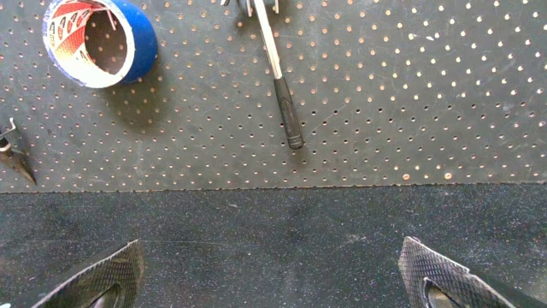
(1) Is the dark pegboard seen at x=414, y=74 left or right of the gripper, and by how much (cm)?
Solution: right 15.0 centimeters
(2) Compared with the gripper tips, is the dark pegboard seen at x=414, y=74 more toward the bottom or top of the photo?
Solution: top
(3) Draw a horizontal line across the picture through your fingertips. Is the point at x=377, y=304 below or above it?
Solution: below
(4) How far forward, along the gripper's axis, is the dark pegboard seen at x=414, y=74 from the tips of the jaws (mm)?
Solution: 239 millimeters
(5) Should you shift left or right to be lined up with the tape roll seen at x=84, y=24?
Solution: left
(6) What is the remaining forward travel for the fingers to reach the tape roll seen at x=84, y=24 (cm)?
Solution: 25.9 centimeters
